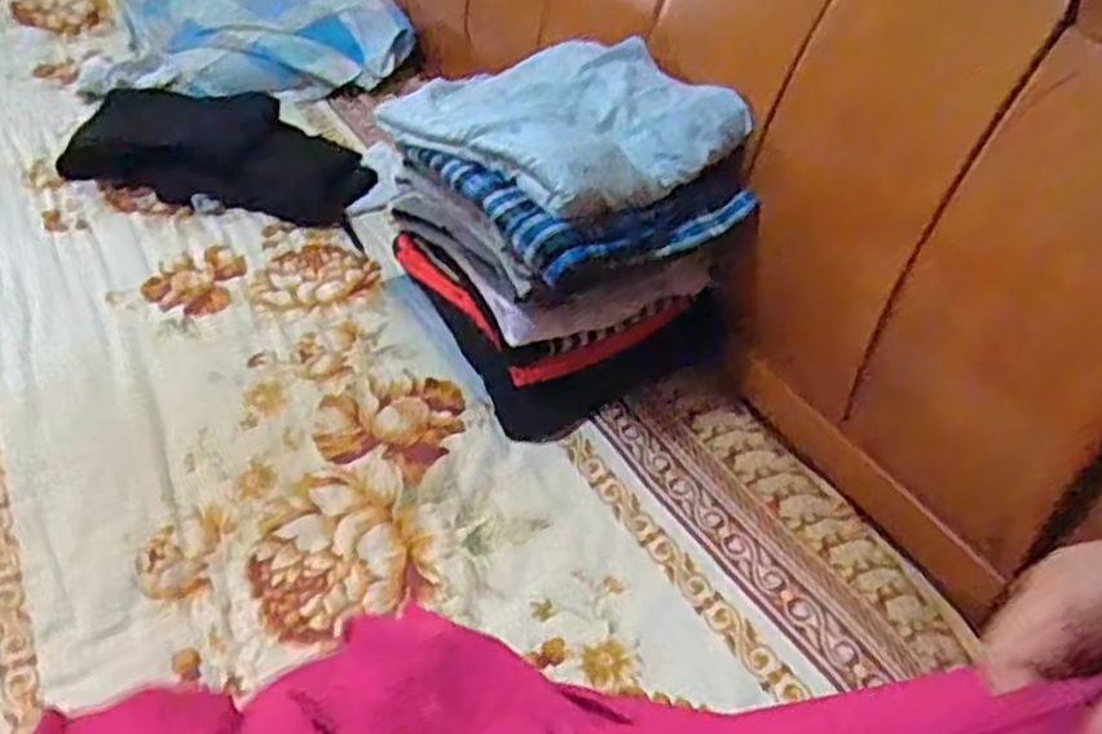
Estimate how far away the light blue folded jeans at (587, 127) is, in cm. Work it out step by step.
Edges: (376, 110), (753, 125)
Real size ~ 33.0 cm
Size in pixels = sqrt((753 - 376)**2 + (125 - 110)**2) = 377 px
Focal length ~ 920 px
Depth = focal length * real size / size in pixels = 920 * 33.0 / 377 = 80.5 cm
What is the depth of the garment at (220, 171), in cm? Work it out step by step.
Edges: (85, 120), (376, 183)
Real size ~ 36.8 cm
Size in pixels = sqrt((376 - 85)**2 + (183 - 120)**2) = 298 px
Depth = focal length * real size / size in pixels = 920 * 36.8 / 298 = 113.6 cm
